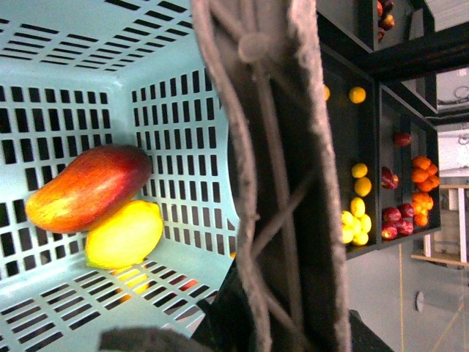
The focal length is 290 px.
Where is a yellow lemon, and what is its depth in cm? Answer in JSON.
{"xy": [124, 234], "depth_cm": 29.2}
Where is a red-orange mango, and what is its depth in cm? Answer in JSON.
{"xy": [89, 187], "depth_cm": 25.1}
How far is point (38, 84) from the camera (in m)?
0.269
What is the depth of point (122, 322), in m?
0.229
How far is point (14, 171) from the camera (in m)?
0.258
